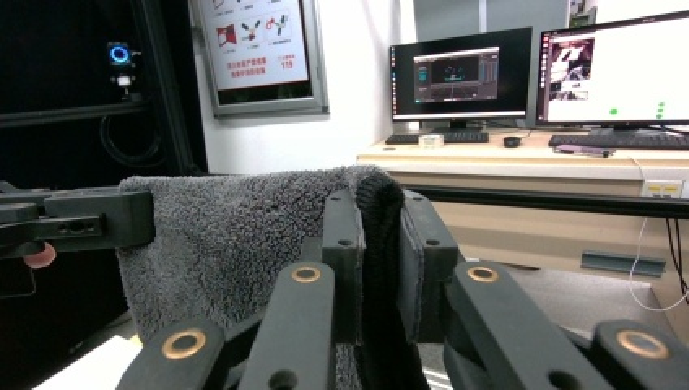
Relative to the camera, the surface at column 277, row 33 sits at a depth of 1.4 m.
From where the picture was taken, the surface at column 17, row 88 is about 1.1 m away.
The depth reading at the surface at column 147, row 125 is 1.5 m.
